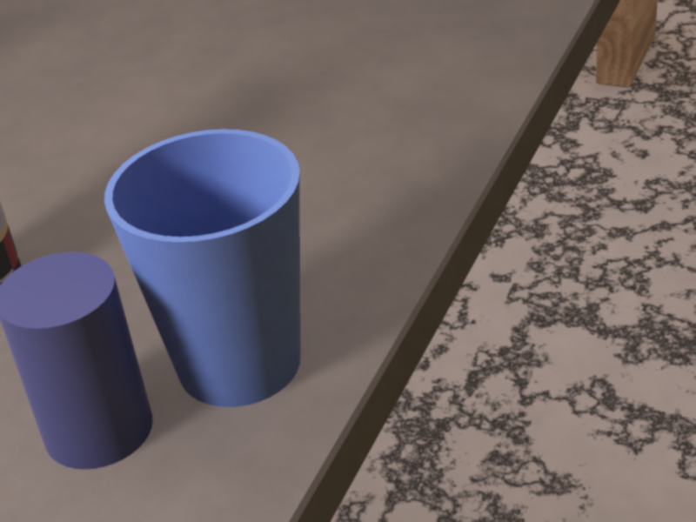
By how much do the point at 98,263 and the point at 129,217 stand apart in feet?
0.083

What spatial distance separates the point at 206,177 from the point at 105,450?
4.61 inches

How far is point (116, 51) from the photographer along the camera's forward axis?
2.563 feet

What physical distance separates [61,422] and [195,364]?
57mm

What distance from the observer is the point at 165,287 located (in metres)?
0.480

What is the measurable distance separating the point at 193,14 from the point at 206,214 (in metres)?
0.313

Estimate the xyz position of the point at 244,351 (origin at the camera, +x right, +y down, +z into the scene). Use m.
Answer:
(-0.041, 0.036, 0.503)

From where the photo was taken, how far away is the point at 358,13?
2.588 ft

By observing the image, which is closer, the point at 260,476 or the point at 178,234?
the point at 260,476

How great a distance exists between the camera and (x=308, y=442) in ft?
1.655

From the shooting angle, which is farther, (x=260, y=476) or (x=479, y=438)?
(x=479, y=438)

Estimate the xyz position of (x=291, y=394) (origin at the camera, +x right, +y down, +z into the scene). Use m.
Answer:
(-0.023, 0.055, 0.527)

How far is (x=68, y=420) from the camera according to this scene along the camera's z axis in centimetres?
48.8

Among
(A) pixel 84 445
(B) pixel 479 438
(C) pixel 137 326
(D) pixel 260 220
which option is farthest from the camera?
(B) pixel 479 438

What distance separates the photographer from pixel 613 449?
1.386 metres

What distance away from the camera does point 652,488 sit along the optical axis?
4.388ft

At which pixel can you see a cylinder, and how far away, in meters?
(76, 358), 0.470 meters

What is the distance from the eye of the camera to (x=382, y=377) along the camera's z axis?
534 millimetres
